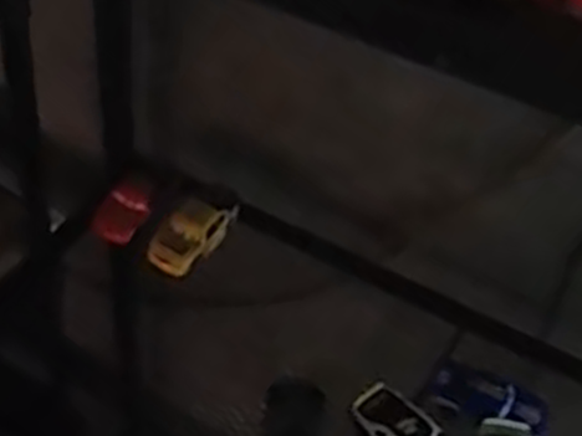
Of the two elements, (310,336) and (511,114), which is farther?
(310,336)

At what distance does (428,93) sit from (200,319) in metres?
0.371

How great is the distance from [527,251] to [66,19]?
363 millimetres

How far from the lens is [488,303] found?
0.666m

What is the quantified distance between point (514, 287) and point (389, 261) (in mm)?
96

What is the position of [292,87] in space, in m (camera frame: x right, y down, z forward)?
(-0.001, -0.085, 0.659)

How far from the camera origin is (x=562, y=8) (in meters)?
0.276

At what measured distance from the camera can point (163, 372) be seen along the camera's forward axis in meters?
0.906

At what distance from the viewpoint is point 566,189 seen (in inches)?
22.79

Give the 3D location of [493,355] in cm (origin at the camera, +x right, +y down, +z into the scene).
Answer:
(14.0, 9.9, 68.7)

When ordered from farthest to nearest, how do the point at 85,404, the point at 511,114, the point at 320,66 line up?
the point at 85,404
the point at 320,66
the point at 511,114

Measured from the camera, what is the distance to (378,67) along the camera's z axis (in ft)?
2.007

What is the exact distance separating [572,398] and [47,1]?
0.462 meters

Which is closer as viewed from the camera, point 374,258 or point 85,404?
point 374,258

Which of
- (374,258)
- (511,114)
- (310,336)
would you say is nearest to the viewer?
(511,114)

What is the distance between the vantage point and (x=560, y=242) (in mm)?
602

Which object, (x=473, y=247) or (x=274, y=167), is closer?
(x=473, y=247)

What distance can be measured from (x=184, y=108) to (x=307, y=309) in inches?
7.73

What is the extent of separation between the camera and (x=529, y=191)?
0.589 m

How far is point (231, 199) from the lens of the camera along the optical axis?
0.662 m

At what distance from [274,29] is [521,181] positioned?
0.181m

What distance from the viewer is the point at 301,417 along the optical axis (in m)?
0.554

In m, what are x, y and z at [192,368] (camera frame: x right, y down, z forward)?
(-0.095, 0.145, 0.906)
